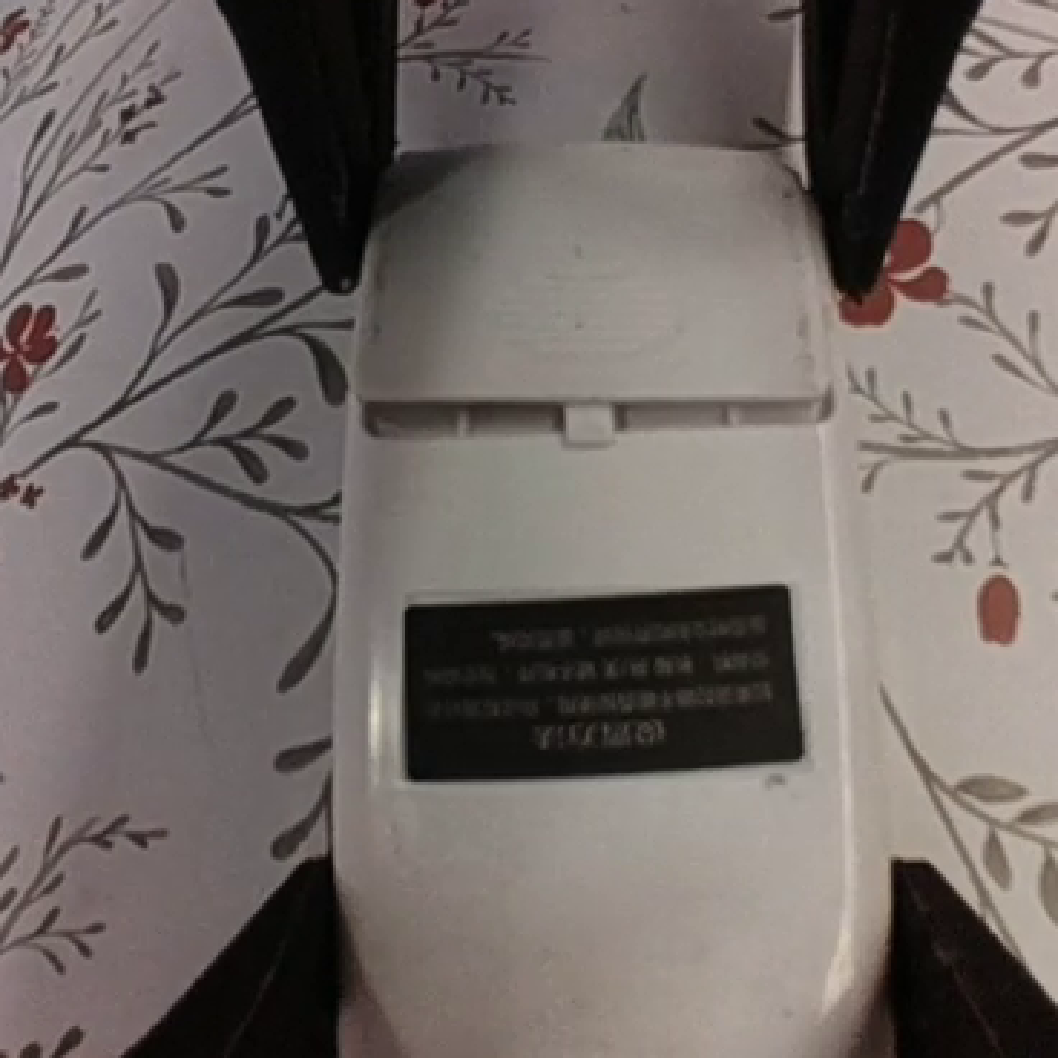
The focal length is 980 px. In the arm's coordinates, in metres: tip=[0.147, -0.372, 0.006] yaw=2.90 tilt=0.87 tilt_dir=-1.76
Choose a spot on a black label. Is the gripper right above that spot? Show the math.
Black label: at (610, 685)
Spot straight below the gripper: (616, 911)
Gap right in the image: about 0.001 m
Gap up in the image: about 0.022 m
Image right, in the arm's axes = (cos(yaw), sin(yaw)) = (cos(2.90), sin(2.90)) = (-0.971, 0.239)
Image up, in the arm's axes = (-sin(yaw), cos(yaw)) = (-0.239, -0.971)
Move = gap right * image right + gap up * image up = 0.001 * (-0.971, 0.239) + 0.022 * (-0.239, -0.971) = (-0.006, -0.021) m
New position = tip + move = (0.147, -0.372) + (-0.006, -0.021) = (0.141, -0.393) m
Length of the move = sqrt((-0.006)^2 + (-0.021)^2) = 0.022 m
Lined up (within 0.02 m)? 0.022 >= 0.02, so no
